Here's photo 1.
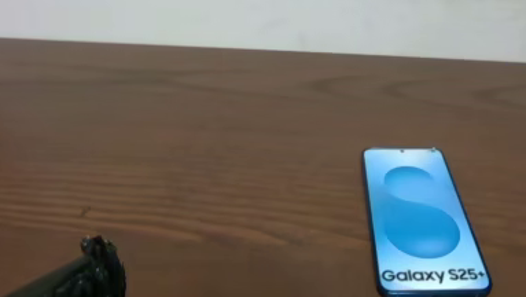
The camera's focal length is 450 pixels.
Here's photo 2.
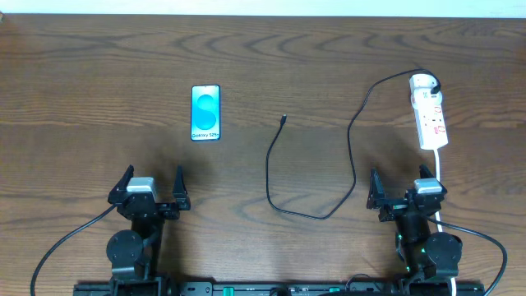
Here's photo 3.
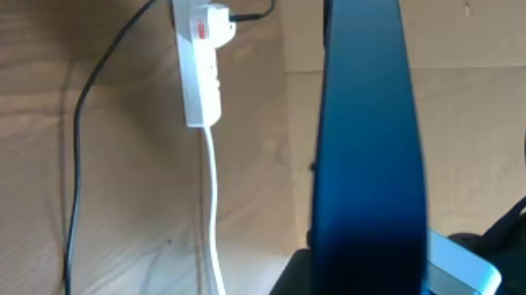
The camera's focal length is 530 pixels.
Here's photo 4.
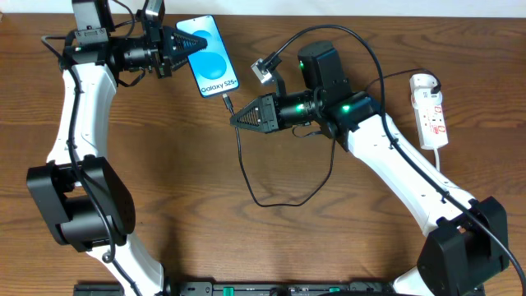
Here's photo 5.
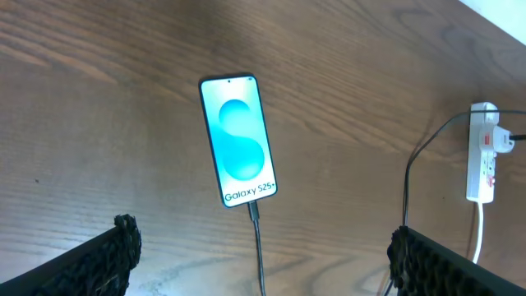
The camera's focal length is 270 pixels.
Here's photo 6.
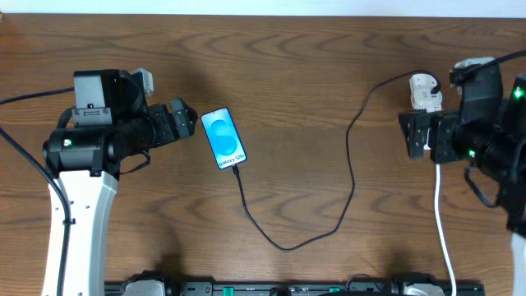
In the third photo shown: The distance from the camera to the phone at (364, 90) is 0.077 metres.
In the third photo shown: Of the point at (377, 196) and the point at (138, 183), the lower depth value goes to the point at (377, 196).
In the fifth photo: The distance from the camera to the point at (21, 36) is 0.251 metres.
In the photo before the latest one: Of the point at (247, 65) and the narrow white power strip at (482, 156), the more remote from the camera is the narrow white power strip at (482, 156).
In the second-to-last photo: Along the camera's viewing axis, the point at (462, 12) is 0.562 metres out.
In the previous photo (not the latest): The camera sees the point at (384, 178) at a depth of 0.449 metres.
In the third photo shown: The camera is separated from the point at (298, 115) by 1.089 metres.
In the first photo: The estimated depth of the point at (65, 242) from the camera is 0.342 metres.
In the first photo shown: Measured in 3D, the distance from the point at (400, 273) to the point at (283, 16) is 0.399 metres.
